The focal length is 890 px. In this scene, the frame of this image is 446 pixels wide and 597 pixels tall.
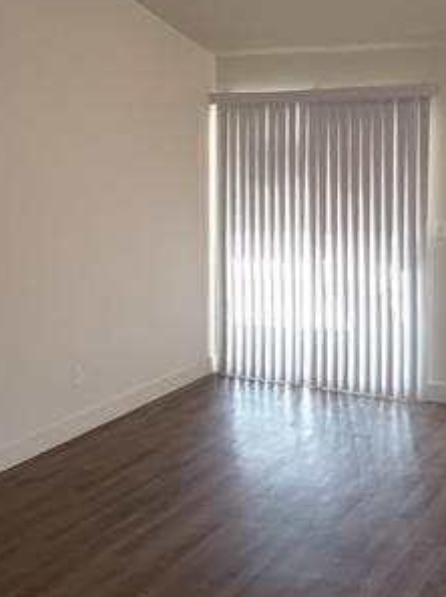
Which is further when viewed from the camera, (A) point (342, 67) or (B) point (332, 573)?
(A) point (342, 67)

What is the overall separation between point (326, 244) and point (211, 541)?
273 centimetres

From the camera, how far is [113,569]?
3.48 m

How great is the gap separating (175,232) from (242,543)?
2.68m

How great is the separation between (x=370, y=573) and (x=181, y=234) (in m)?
3.05

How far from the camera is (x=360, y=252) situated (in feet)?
19.4

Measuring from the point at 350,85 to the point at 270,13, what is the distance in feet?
2.74

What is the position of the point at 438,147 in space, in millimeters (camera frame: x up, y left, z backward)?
(961, -1373, -5645)

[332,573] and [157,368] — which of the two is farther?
[157,368]

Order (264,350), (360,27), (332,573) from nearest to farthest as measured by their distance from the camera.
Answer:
(332,573)
(360,27)
(264,350)

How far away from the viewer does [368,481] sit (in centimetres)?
442

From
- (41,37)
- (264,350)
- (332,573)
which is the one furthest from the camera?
(264,350)

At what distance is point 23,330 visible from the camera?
4.57 metres

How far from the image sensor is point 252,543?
147 inches

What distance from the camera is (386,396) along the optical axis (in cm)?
595

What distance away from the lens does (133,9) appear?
207 inches

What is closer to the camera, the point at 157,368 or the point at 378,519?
the point at 378,519

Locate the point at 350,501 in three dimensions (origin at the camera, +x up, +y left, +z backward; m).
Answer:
(-0.90, -0.57, -4.18)

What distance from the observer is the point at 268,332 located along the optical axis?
6.32m

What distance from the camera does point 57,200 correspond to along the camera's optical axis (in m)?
4.72

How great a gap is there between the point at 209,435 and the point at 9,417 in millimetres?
1178

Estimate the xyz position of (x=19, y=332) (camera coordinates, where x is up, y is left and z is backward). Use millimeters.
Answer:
(-171, 1041, -4543)

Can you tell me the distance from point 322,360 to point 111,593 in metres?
3.11
